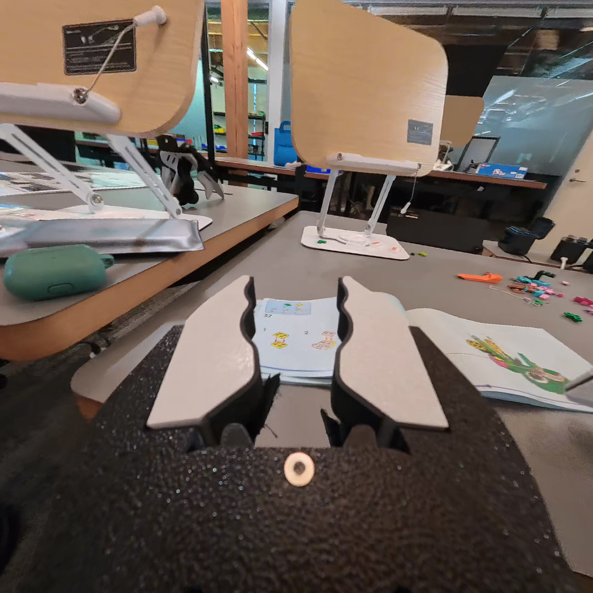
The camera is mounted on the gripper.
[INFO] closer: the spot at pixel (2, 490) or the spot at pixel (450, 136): the spot at pixel (2, 490)
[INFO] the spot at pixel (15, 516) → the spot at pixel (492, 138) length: 345.6 centimeters
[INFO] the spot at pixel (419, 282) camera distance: 41.6 centimeters
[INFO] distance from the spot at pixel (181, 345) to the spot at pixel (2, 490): 113.1 centimeters
